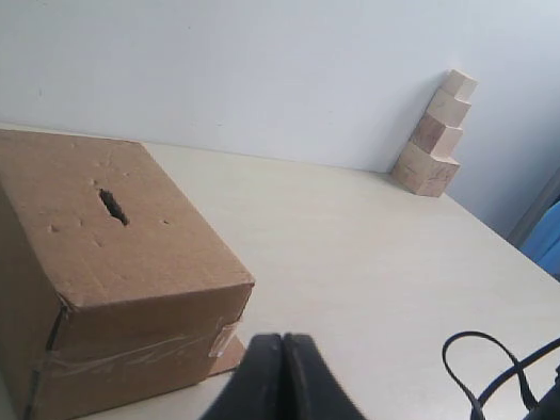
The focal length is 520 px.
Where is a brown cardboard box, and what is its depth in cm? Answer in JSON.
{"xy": [111, 293], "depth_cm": 29.2}
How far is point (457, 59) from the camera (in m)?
0.95
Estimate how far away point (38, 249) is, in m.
0.30
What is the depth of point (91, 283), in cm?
29.2
